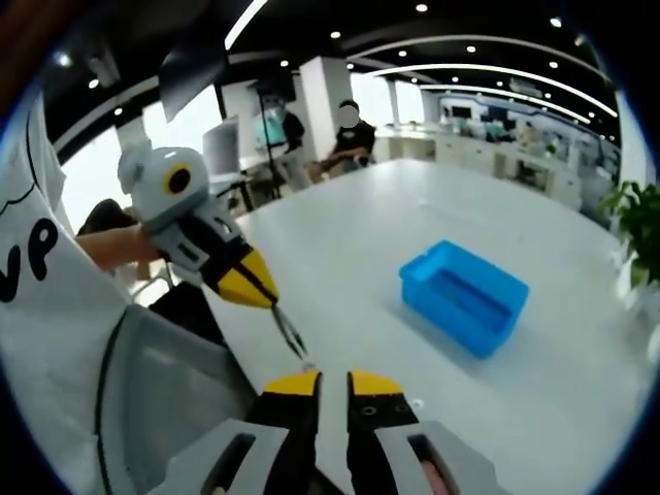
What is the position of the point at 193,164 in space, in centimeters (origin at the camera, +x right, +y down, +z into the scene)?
(-11.9, -8.5, 14.5)

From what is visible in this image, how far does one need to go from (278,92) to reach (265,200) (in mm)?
1236

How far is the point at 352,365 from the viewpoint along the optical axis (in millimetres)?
243

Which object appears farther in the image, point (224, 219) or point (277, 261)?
point (277, 261)

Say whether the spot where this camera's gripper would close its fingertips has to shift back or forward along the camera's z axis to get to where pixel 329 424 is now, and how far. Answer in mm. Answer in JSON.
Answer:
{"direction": "forward", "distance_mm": 61}

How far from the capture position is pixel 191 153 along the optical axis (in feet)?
0.465

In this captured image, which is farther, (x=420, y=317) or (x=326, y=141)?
(x=326, y=141)

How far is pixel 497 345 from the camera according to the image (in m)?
0.180

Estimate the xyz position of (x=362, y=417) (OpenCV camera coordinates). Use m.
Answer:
(0.011, 0.054, 0.063)

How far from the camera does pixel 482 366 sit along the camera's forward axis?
0.659 feet

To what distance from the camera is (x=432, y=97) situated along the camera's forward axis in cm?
383.4

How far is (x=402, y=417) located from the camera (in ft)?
0.197

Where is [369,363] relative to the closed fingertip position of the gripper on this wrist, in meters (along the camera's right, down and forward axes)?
(0.040, 0.057, 0.116)

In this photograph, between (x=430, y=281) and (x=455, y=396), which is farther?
(x=430, y=281)

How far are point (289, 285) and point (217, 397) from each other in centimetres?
22.5

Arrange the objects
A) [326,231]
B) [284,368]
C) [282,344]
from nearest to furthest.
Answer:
[284,368] → [282,344] → [326,231]

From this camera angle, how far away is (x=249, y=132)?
296.2 cm

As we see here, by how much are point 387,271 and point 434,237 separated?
15.6 centimetres

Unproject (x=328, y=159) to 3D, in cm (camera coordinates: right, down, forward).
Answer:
(-4.5, -110.8, 212.7)

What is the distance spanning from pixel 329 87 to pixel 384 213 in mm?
3559

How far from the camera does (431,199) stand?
596 mm

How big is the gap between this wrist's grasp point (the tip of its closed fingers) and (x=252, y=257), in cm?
11.5

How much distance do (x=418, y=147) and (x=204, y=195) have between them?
3155 millimetres

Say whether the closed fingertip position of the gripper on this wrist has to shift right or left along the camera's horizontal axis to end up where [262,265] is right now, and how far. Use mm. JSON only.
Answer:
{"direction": "left", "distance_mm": 65}

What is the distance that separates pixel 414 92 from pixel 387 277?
230.78 inches

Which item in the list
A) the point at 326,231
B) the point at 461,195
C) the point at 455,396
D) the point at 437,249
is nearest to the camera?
the point at 455,396

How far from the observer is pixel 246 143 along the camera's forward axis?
303.8 centimetres
